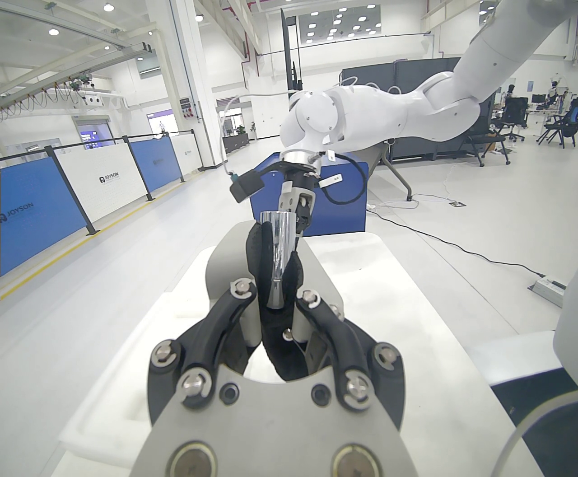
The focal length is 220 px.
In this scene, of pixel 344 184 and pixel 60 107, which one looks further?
pixel 60 107

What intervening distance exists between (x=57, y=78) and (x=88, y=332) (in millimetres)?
6274

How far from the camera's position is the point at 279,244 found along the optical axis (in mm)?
118

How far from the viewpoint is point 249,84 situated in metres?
6.693

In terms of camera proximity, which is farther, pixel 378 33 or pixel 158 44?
pixel 378 33

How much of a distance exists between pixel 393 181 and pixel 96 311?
143.23 inches

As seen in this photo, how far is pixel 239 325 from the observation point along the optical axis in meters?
0.087

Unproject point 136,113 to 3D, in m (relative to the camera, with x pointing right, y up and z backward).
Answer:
(-3.709, 3.418, -5.500)

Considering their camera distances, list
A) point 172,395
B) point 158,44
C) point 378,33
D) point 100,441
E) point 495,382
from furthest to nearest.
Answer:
1. point 378,33
2. point 158,44
3. point 495,382
4. point 100,441
5. point 172,395

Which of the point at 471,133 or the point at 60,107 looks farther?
the point at 60,107

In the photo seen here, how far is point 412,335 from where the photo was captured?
0.363m

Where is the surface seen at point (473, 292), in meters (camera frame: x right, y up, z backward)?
(1.119, -0.285, -1.165)

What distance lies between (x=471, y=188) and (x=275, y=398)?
3431mm

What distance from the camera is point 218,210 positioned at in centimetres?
301.4

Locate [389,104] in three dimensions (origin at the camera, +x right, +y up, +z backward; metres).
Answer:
(0.202, 0.245, -0.371)

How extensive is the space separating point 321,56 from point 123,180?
6119mm

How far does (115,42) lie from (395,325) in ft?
22.464

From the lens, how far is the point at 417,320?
0.388 m

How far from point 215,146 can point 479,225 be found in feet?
20.708

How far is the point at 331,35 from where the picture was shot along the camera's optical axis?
18.538 feet

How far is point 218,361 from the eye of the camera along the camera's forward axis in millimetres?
72

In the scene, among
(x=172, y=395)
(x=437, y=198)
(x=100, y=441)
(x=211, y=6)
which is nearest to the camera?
(x=172, y=395)

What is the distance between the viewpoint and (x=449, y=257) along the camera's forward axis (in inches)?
57.80
